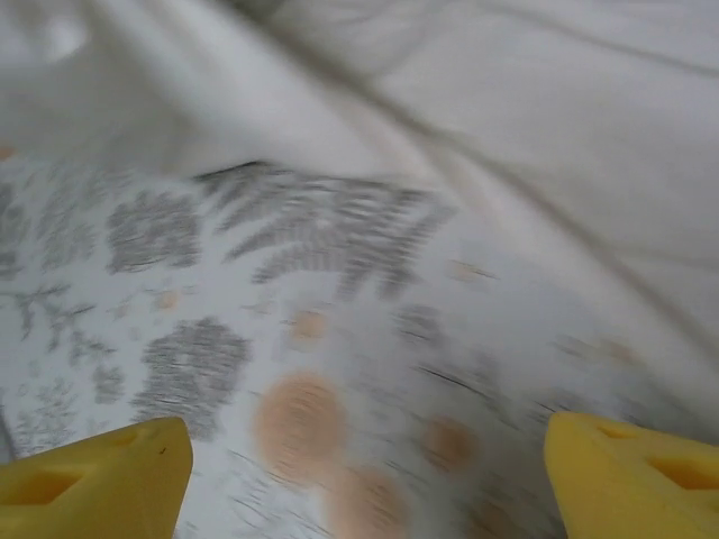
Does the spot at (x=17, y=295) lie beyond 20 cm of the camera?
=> yes
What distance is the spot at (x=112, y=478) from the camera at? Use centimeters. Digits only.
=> 7
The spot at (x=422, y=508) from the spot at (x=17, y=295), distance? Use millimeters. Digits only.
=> 254
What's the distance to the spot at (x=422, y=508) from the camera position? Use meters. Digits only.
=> 0.15
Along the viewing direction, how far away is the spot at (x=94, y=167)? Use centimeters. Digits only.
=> 28
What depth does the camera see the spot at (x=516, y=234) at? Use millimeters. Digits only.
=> 175
